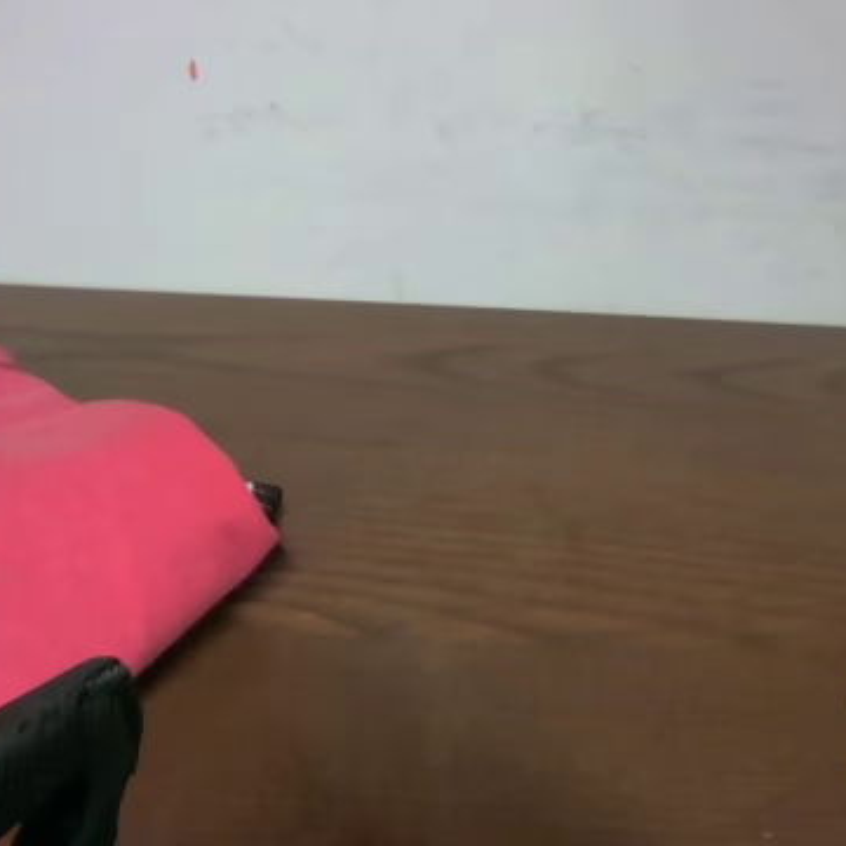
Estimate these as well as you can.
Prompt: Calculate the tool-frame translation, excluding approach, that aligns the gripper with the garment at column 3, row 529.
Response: Left by 0.172 metres, down by 0.076 metres

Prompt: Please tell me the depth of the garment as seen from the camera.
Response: 0.262 metres

